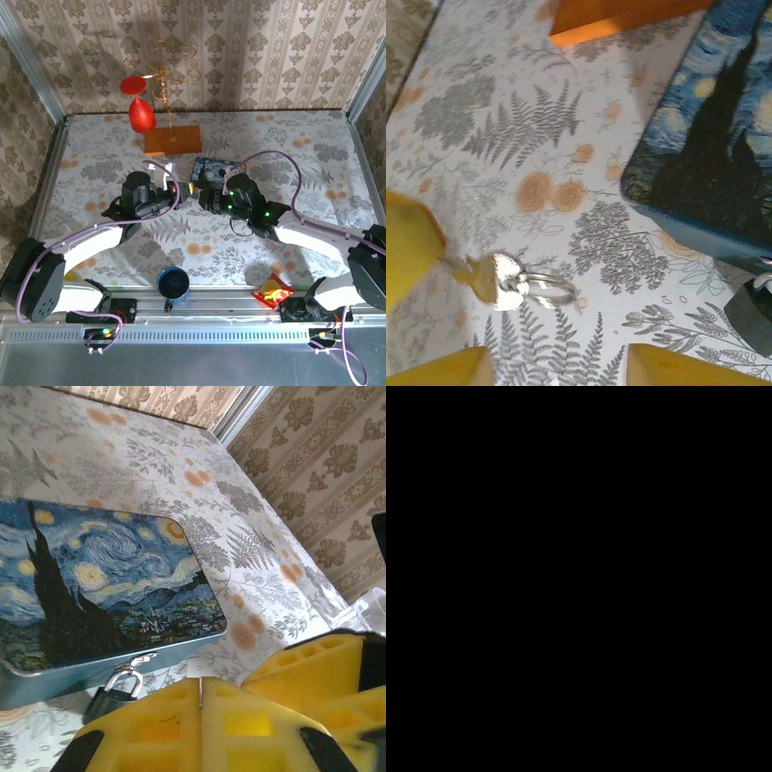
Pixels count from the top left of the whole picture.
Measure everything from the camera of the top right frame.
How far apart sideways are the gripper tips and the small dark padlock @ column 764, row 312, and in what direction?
Right 9.9 cm.
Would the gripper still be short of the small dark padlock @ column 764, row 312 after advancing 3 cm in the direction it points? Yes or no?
Yes.
